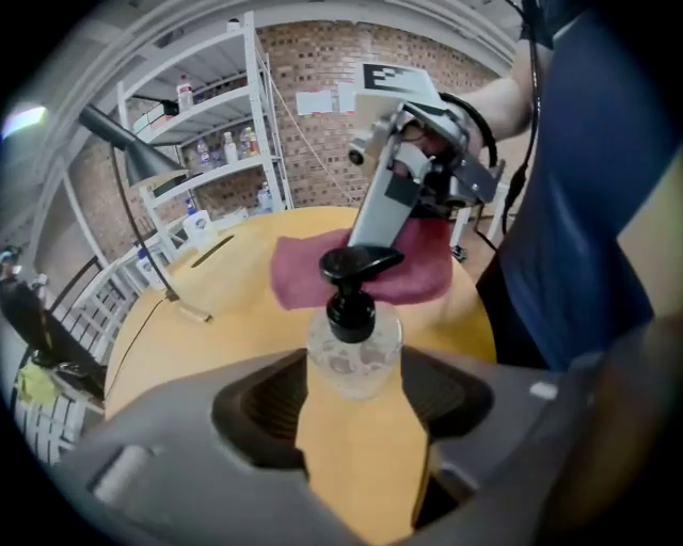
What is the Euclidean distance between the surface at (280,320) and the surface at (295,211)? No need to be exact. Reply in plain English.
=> From the surface at (280,320) to the surface at (295,211) it is 58 cm.
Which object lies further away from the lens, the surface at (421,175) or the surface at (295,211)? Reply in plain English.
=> Comparing how far the surface at (421,175) and the surface at (295,211) are from the camera, the farther is the surface at (295,211).
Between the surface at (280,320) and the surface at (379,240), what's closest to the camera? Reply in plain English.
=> Of the surface at (379,240) and the surface at (280,320), the one nearer the lens is the surface at (379,240).
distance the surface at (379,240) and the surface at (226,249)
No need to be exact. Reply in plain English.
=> The 3D distance between the surface at (379,240) and the surface at (226,249) comes to 33 cm.
